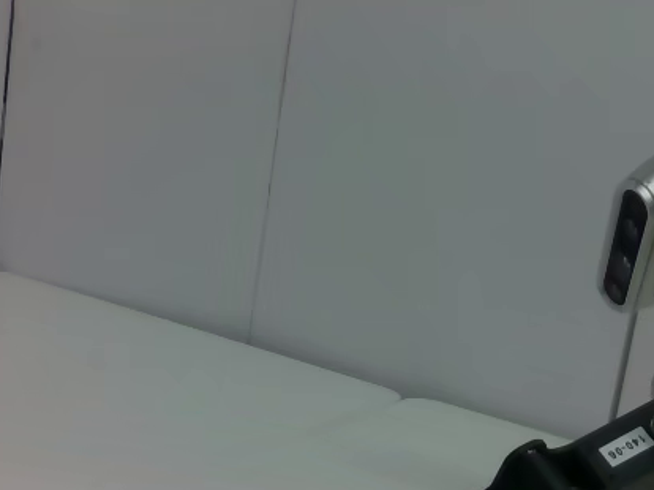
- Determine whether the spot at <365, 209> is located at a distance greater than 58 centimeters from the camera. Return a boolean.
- True
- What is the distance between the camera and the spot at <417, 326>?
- Roughly 95.3 centimeters.
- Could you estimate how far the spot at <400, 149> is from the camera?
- Roughly 95.5 centimeters.
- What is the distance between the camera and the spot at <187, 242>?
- Roughly 108.8 centimeters.
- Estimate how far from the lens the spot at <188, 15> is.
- Roughly 107.1 centimeters.
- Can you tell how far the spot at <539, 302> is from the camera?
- Roughly 89.3 centimeters.
